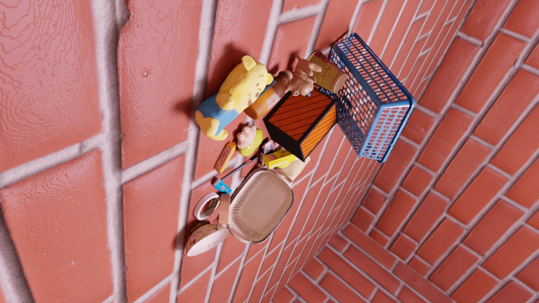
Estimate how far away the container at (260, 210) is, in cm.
130.7
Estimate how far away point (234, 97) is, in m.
0.825
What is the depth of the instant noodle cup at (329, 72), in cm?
115.7
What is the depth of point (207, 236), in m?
1.156
